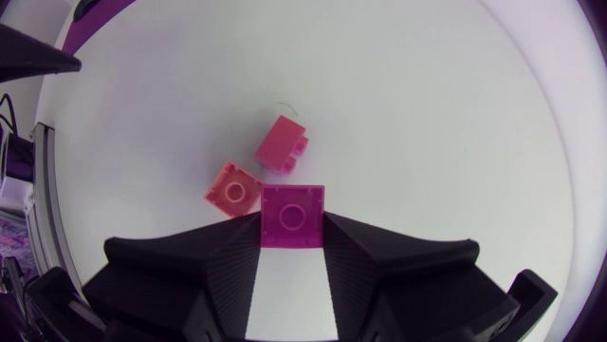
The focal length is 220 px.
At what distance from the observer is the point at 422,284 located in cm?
3.8

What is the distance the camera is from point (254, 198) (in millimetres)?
134

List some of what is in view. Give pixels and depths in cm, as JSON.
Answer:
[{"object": "orange brick", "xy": [233, 190], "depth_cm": 13.7}, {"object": "small magenta brick", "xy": [292, 211], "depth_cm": 10.6}]

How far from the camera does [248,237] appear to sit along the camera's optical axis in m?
0.082

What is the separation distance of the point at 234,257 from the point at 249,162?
0.338 ft

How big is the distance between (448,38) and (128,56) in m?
0.415

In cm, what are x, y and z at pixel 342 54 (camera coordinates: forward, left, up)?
(18.4, -4.5, 10.0)

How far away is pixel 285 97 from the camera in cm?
17.3

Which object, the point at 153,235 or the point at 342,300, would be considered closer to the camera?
the point at 342,300

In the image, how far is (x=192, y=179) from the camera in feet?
0.515

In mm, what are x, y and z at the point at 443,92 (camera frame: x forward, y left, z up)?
(181, -156, 71)

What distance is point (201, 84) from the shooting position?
175mm

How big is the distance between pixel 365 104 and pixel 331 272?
13.8cm

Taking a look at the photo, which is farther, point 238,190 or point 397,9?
point 397,9

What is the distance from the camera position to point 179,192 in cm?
15.4

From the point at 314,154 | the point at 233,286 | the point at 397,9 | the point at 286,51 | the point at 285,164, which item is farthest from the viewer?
the point at 397,9

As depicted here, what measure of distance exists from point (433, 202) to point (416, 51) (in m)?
0.162

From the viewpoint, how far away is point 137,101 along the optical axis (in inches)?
6.73
